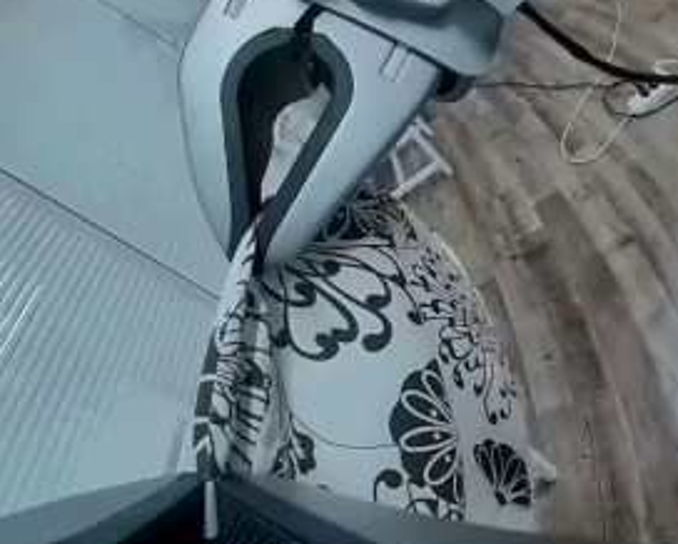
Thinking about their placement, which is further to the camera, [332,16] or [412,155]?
[412,155]

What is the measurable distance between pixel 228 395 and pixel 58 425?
0.578 meters

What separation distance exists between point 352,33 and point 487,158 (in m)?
1.489

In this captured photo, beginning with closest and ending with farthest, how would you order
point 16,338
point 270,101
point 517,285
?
point 270,101, point 16,338, point 517,285

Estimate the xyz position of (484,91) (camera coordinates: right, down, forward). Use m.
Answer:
(0.678, -0.783, 1.651)

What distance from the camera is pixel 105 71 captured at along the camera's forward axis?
3.107ft

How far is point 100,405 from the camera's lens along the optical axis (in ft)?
1.763

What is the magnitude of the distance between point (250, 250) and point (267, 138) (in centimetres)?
6.0

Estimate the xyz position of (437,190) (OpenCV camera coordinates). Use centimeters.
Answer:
(40.6, -32.5, 158.6)

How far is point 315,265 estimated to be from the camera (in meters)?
0.168

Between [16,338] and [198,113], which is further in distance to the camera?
[16,338]

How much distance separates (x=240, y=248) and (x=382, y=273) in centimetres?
7.0

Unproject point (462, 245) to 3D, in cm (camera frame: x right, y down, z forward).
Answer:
(43.1, -9.1, 136.6)

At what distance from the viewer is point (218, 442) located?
108mm

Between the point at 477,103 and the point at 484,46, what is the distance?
1741mm

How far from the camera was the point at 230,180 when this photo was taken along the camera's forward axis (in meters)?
0.151

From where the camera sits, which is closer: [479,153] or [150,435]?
[150,435]

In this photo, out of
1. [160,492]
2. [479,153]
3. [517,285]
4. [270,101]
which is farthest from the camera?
[479,153]

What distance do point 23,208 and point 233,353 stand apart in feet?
2.456

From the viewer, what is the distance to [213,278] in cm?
88.4

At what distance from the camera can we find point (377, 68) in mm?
142

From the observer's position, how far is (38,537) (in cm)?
4.6

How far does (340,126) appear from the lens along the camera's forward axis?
0.145m
